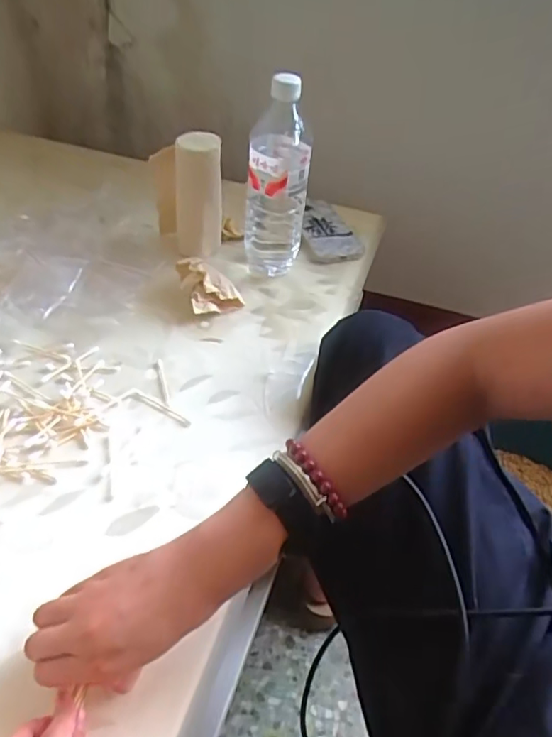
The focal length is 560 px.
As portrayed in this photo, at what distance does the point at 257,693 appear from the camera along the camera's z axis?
0.734 metres

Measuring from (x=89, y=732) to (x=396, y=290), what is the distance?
2.644 ft

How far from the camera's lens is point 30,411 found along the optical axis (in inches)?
19.91

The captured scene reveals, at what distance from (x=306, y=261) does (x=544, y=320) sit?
408 millimetres

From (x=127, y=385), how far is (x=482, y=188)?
0.474m

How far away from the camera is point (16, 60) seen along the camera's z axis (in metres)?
0.930

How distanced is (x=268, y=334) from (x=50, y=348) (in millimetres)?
226

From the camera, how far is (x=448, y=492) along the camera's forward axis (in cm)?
44.0

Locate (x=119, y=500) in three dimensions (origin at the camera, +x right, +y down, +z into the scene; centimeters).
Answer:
(-12.8, 10.8, 46.0)

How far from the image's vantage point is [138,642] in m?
0.331

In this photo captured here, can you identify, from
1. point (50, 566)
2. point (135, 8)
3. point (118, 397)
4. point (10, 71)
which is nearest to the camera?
point (50, 566)

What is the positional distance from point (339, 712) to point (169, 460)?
0.461 meters

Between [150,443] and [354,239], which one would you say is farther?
[354,239]

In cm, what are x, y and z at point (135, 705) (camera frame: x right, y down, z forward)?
(-9.0, 21.5, 36.0)

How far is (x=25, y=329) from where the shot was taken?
0.580 metres

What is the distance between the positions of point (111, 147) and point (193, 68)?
271 millimetres

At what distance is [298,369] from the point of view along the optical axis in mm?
574

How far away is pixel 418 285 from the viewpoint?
958 mm

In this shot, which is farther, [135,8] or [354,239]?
[135,8]

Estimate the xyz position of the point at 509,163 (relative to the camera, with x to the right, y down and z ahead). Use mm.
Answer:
(257, -226, 622)

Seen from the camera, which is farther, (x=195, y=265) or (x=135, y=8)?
(x=135, y=8)

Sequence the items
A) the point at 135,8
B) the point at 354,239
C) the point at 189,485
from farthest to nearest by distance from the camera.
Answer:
the point at 135,8
the point at 354,239
the point at 189,485

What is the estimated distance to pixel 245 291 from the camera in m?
0.658
